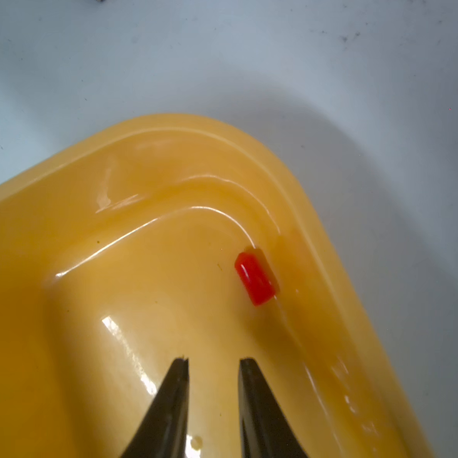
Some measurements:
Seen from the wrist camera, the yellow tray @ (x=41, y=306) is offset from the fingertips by 9.3 centimetres left.
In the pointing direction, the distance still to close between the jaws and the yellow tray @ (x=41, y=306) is 4.5 centimetres.
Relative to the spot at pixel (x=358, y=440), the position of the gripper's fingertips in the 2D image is higher.
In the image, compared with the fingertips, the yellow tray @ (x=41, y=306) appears higher.
